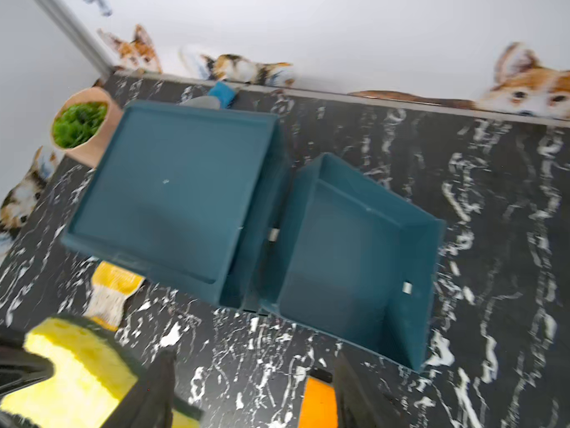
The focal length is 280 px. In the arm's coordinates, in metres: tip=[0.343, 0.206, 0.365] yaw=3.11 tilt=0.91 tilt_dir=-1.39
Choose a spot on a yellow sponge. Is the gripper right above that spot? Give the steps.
Yellow sponge: at (68, 404)
Going straight down, the gripper lands at: (319, 347)
Offset right in the picture ~ -0.118 m
Offset up in the picture ~ -0.024 m
Picture right, in the arm's axes = (cos(yaw), sin(yaw)) = (cos(3.11), sin(3.11)) = (-1.000, 0.032)
Picture up, in the arm's axes = (-sin(yaw), cos(yaw)) = (-0.032, -1.000)
Move = offset right * picture right + offset up * picture up = -0.118 * (-1.000, 0.032) + (-0.024) * (-0.032, -1.000) = (0.119, 0.020) m
Goal = tip + move = (0.343, 0.206) + (0.119, 0.020) = (0.462, 0.226) m
Distance to move = sqrt(0.119**2 + 0.020**2) = 0.121 m
Lined up (within 0.02 m)? 0.121 >= 0.02, so no
